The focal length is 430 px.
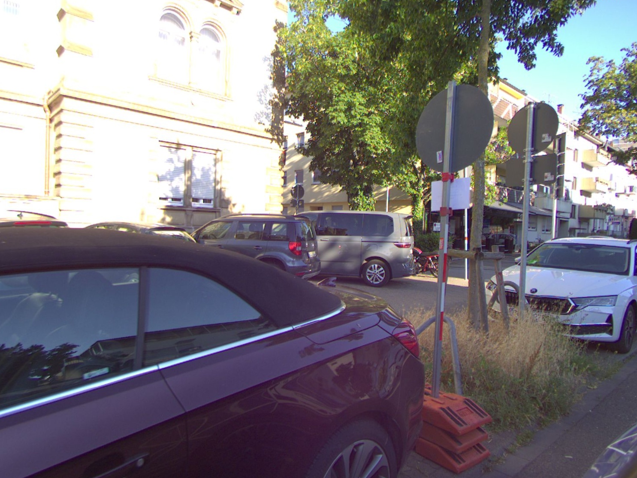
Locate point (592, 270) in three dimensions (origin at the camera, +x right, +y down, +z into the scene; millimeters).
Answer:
(3858, 422, 6450)

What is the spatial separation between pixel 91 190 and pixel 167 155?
2.65m

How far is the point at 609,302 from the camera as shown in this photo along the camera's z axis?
572 centimetres

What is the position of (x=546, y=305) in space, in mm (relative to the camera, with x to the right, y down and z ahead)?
(2944, 837, 5870)

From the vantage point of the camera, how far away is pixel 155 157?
12.3 meters

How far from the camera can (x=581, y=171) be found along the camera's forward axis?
152ft

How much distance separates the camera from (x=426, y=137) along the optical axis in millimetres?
3278

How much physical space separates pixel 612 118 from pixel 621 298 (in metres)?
20.5

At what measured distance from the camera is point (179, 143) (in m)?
13.0

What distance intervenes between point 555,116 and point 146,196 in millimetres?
10516

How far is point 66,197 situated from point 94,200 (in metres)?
0.72

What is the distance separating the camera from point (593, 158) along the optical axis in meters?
47.1

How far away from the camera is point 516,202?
2838 centimetres

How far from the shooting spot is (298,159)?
32337 mm

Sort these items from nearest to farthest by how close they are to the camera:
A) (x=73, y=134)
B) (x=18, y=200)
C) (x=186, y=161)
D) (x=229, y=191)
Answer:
(x=18, y=200) → (x=73, y=134) → (x=186, y=161) → (x=229, y=191)

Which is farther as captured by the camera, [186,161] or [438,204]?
[186,161]

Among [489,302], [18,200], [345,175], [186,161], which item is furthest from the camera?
[345,175]

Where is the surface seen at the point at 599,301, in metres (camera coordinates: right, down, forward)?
(3.58, 0.77, 5.85)

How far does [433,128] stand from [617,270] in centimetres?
470

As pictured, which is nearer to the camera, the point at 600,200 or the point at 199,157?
the point at 199,157

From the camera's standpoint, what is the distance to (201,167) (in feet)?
45.1

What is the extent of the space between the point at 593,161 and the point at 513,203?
92.2ft

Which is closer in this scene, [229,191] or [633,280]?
[633,280]
